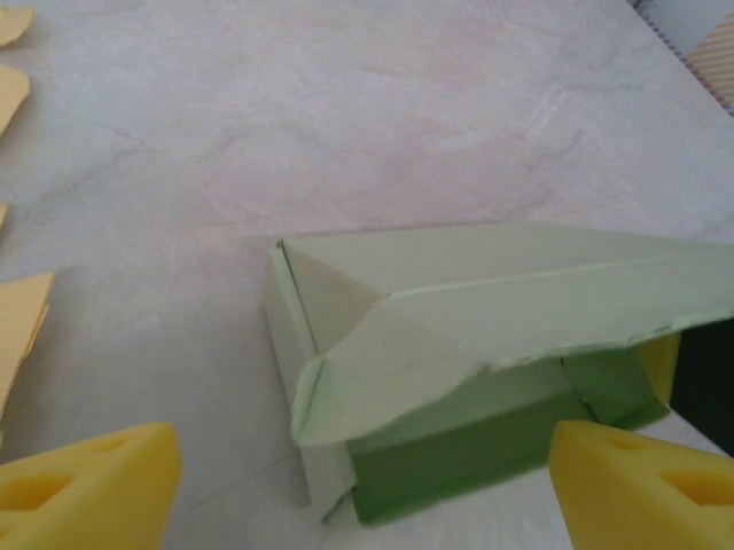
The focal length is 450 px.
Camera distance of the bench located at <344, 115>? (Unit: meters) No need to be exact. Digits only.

0.31

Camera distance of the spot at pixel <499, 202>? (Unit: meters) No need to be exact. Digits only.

0.30

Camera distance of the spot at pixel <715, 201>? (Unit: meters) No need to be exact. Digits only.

0.38

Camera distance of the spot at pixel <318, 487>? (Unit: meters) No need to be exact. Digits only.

0.17

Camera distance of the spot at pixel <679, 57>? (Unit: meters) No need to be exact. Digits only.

0.58

